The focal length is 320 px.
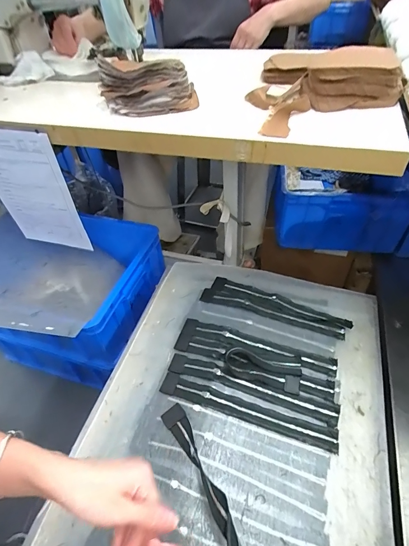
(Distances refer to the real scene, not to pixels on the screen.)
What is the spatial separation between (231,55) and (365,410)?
97.7cm

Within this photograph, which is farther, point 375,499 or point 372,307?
point 372,307

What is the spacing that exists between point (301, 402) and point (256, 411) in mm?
77

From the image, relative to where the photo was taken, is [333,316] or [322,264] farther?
[322,264]

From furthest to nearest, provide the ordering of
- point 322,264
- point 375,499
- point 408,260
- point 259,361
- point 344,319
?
1. point 322,264
2. point 408,260
3. point 344,319
4. point 259,361
5. point 375,499

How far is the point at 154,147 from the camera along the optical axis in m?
0.575

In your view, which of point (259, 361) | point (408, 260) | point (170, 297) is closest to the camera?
point (259, 361)

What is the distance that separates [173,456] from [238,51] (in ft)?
3.476

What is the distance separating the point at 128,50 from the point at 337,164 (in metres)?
0.631

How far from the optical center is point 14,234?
39.77 inches

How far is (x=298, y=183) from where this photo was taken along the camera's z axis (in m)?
1.291

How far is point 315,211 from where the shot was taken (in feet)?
2.935

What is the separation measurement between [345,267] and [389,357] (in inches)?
15.67

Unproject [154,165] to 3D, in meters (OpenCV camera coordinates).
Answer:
(-0.207, -0.443, 1.317)

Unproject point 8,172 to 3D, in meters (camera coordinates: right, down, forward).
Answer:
(-0.449, -0.229, 0.730)

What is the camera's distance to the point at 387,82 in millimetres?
543

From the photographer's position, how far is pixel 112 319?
780 millimetres

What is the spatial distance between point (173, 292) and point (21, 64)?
79.4cm

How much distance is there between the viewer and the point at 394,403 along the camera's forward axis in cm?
68.3

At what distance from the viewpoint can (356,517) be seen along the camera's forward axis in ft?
1.416

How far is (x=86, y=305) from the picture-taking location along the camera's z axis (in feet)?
2.681

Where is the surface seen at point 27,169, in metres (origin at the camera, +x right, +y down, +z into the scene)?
(-0.389, -0.228, 0.700)

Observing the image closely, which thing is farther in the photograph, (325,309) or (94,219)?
(94,219)
